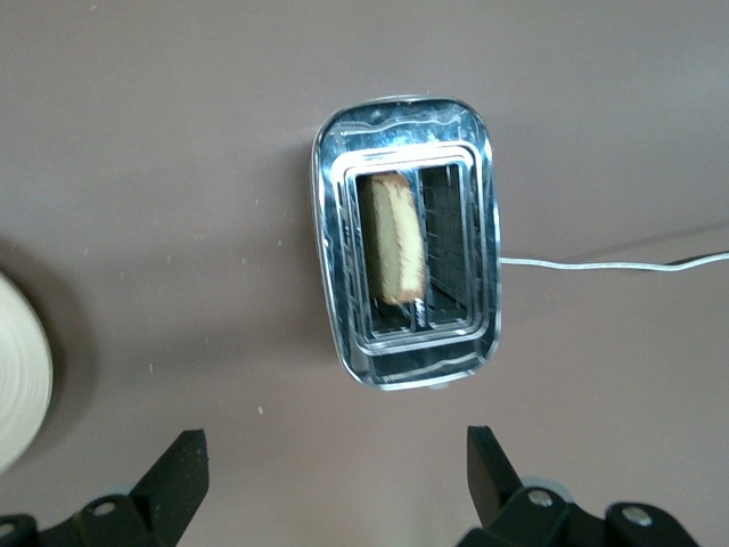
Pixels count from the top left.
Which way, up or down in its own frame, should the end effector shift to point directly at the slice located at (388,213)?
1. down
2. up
2

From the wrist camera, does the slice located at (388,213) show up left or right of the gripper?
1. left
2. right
2

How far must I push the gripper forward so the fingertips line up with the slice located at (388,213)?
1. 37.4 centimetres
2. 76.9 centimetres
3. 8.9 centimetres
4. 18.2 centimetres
4

